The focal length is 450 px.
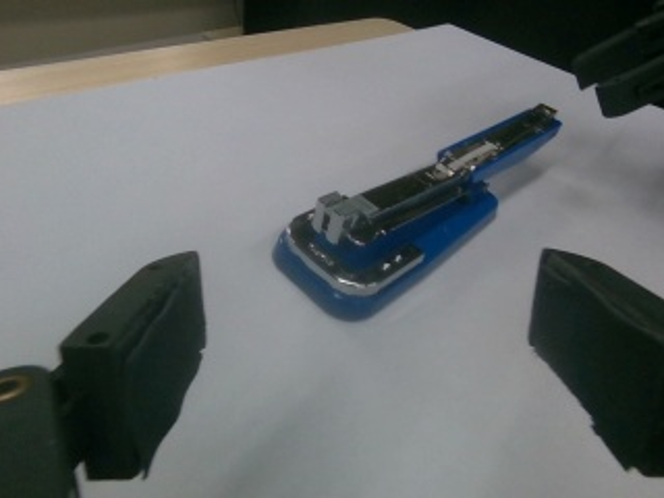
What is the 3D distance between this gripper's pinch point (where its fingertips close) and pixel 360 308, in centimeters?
7.8

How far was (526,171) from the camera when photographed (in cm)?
31.4

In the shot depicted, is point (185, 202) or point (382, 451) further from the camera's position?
point (185, 202)

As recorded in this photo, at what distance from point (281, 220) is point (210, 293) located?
5.9cm

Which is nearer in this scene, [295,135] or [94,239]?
[94,239]

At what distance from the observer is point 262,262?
0.207 meters

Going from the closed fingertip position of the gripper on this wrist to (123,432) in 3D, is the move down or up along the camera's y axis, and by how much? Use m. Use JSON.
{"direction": "down", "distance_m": 0.020}

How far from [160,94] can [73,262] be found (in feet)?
0.524

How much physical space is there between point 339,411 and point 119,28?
1261 mm

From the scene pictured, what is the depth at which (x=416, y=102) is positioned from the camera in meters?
0.366

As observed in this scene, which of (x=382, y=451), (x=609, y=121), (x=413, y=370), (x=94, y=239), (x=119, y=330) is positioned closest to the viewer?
(x=119, y=330)

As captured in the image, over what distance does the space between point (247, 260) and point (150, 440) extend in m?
0.138

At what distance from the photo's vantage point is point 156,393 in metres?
0.074

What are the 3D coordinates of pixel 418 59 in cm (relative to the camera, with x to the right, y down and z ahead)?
(8.5, -18.7, 44.3)

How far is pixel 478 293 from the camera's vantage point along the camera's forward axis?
21.7 cm

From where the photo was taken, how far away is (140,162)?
0.246m

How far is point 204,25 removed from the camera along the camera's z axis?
49.65 inches

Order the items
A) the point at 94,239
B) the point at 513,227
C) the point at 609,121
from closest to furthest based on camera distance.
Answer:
the point at 94,239 < the point at 513,227 < the point at 609,121

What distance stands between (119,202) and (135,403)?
17.7 cm

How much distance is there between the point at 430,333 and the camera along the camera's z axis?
0.638ft

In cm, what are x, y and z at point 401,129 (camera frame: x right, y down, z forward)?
(5.0, -8.6, 32.7)

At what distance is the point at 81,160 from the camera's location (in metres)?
0.237

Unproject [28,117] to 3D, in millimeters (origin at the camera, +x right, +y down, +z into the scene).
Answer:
(-177, -77, 257)

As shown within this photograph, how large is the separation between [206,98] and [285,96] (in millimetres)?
58

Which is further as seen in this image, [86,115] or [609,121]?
[609,121]

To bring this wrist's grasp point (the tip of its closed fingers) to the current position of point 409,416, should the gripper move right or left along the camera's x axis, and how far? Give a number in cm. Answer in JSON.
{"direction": "right", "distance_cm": 2.1}

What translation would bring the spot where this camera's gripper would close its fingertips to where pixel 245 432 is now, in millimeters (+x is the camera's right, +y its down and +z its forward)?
(-36, 54, 35)
